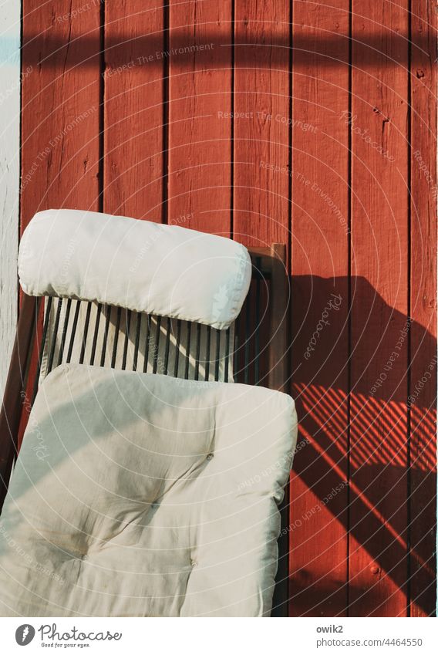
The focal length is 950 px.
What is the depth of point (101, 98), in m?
2.027
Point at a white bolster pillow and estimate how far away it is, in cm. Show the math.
Position in the image: (134, 265)
Opposite edges: (21, 246), (247, 285)
Size in pixels = √((247 - 21)² + (285 - 246)²) = 229 px
Physical size ≈ 42.0 cm
Depth = focal length × physical size / size in pixels = 950 × 42.0 / 229 = 174.2 cm
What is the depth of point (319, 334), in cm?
201.8
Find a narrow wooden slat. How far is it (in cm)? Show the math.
Position in the image: (42, 344)
Opposite edges: (32, 402), (50, 296)
Size in pixels = √((50 - 32)² + (402 - 296)²) = 108 px
Physical size ≈ 20.9 cm
Depth = focal length × physical size / size in pixels = 950 × 20.9 / 108 = 183.8 cm
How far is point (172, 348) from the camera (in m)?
1.839
